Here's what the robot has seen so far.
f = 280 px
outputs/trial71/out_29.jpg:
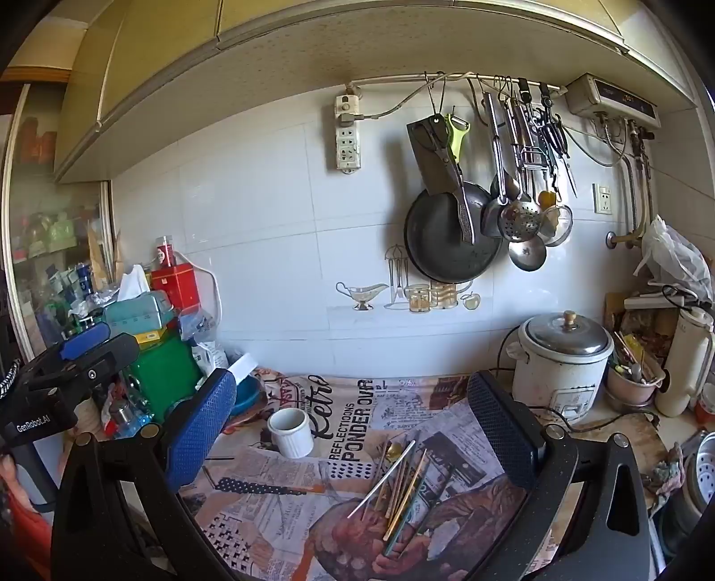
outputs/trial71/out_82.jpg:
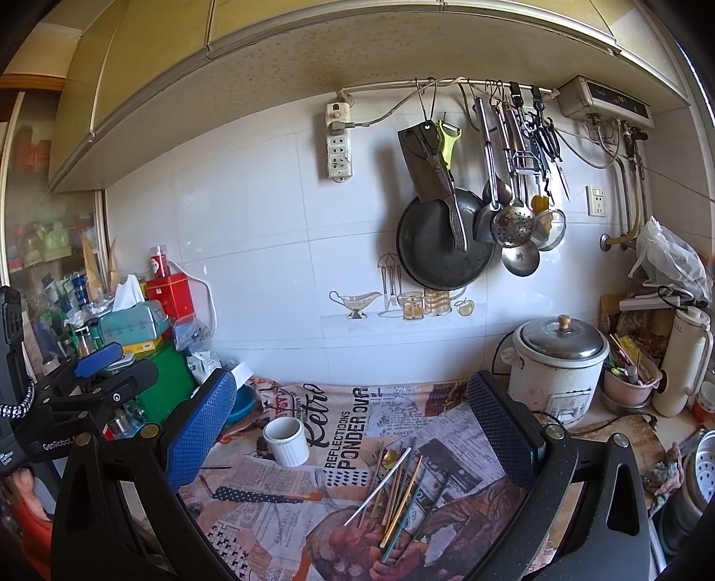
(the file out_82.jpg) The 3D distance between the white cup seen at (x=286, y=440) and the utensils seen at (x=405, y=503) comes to 273 millimeters.
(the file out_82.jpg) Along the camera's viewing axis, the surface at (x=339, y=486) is 470 millimeters out.
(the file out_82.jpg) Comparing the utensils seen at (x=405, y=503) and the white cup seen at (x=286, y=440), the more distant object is the white cup.
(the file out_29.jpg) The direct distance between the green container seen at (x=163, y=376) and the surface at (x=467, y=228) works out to 811 millimeters.
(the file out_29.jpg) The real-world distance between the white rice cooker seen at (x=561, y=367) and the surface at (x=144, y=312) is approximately 1019 millimeters.
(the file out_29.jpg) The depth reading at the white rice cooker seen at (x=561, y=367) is 424 millimeters.
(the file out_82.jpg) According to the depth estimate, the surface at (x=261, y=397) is 727 millimeters from the camera.
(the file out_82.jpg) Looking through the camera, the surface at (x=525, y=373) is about 503 millimeters away.
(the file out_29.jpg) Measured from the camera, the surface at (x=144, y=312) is 609 millimeters away.
